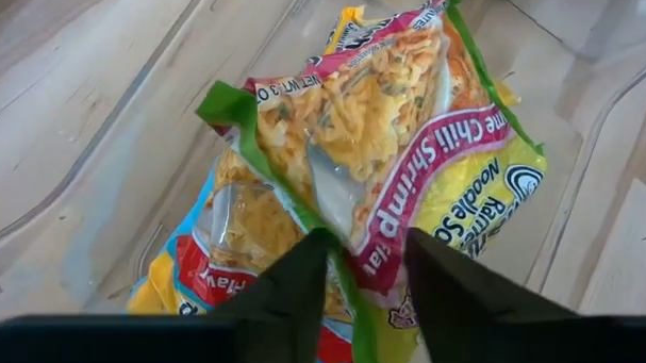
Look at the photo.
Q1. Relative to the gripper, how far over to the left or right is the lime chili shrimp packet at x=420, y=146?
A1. 2 centimetres right.

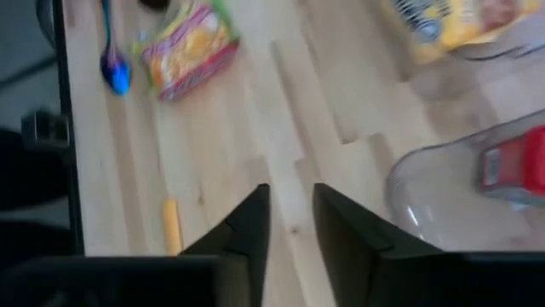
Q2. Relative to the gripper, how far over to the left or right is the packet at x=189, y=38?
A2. 11 centimetres left.

